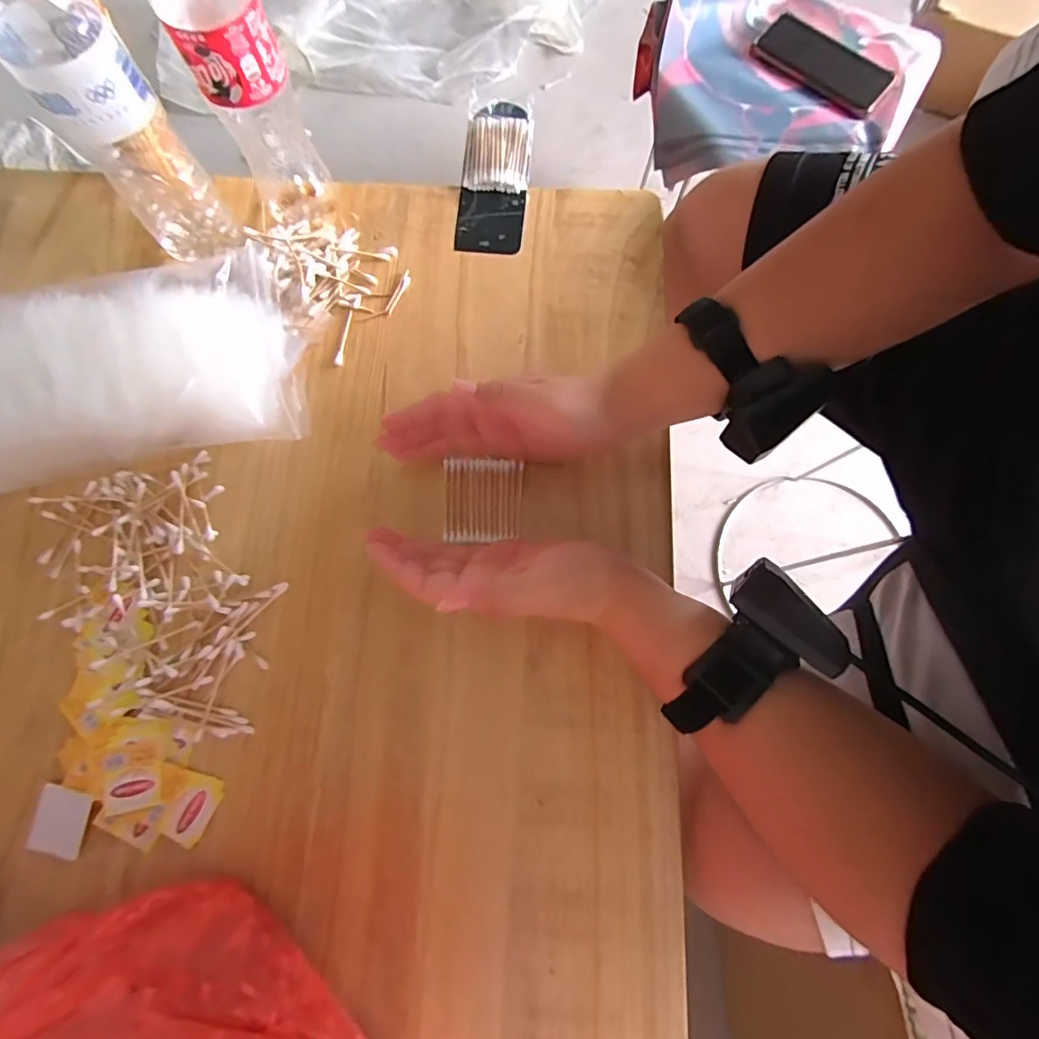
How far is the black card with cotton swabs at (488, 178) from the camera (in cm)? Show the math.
Edge pixels: (504, 101), (486, 254)
Physical size ~ 14.4 cm
Size in pixels = sqrt((504 - 486)**2 + (254 - 101)**2) = 154 px
Focal length ~ 500 px
Distance from the camera = focal length * physical size / size in pixels = 500 * 14.4 / 154 = 46.8 cm
